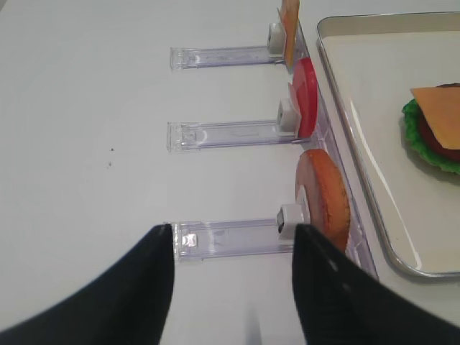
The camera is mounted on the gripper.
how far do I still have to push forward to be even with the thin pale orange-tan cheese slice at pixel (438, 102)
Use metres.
about 0.253 metres
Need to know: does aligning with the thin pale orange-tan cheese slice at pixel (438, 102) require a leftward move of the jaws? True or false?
false
